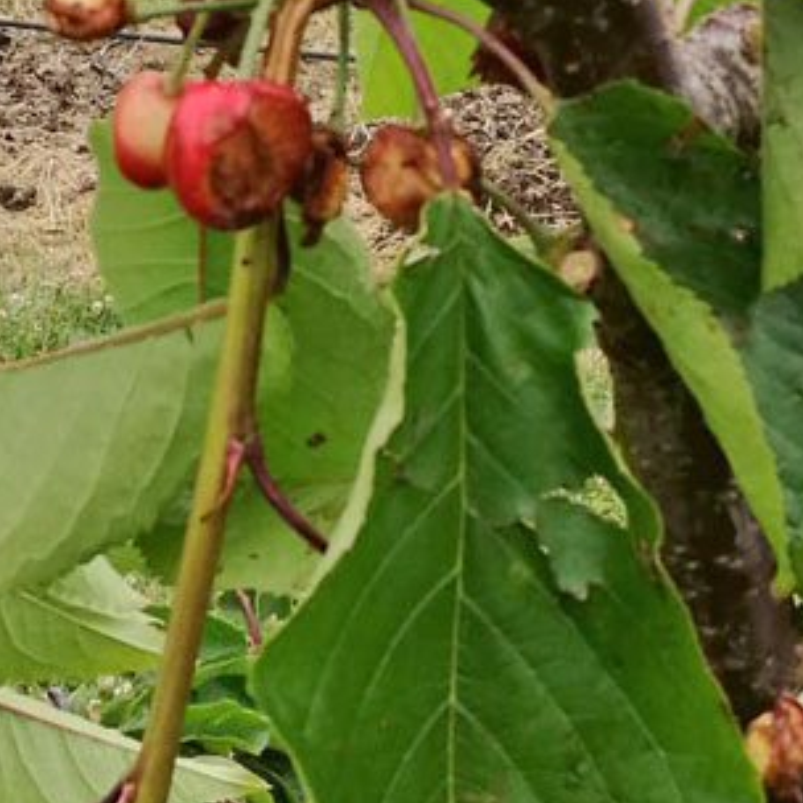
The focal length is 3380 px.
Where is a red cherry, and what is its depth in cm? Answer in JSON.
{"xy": [236, 149], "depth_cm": 46.2}
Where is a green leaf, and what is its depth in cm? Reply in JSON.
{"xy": [503, 788], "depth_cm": 47.4}
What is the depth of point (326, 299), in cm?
56.3
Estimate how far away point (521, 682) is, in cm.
47.5
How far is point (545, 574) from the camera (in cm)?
47.4
